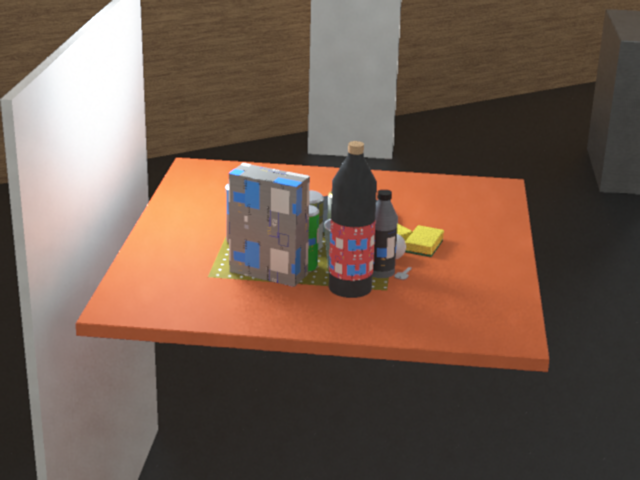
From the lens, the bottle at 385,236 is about 234 cm away.
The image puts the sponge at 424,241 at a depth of 249 cm.
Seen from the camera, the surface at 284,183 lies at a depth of 226 cm.
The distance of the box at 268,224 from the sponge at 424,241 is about 38 cm.
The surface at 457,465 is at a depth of 323 cm.
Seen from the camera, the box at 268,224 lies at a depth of 231 cm.
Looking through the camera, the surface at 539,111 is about 604 cm away.
